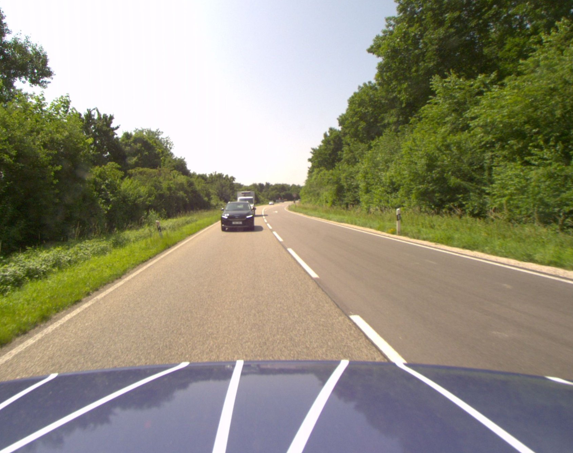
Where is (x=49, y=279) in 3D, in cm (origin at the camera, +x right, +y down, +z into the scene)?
(-573, 129, 676)

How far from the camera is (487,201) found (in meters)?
15.2

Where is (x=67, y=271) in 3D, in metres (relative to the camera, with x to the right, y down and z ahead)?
(-5.78, 1.21, 7.46)

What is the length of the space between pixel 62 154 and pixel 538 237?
16679 mm

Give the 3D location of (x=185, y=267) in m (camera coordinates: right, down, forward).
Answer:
(-2.76, 1.10, 8.02)

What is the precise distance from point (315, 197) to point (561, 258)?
5021 cm

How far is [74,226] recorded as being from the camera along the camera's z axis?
13.2 metres

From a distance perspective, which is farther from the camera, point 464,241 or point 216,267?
point 464,241

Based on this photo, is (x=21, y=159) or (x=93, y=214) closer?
(x=21, y=159)

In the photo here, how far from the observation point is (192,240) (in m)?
13.8

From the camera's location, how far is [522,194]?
41.8ft

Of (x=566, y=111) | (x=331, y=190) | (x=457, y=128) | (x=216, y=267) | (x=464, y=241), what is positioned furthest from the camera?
(x=331, y=190)

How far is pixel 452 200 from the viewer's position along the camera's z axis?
58.1ft

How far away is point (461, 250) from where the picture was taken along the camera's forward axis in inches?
390

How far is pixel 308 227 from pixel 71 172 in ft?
42.2

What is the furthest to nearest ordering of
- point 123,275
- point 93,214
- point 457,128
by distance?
point 457,128, point 93,214, point 123,275

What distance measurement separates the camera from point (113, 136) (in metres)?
29.9

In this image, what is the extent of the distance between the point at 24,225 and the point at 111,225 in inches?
285

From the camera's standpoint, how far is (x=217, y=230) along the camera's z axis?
18.8 m

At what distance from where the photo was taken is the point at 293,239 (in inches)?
551

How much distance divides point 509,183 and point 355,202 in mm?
20544

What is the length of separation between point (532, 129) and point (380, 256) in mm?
9234

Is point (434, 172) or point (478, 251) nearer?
point (478, 251)
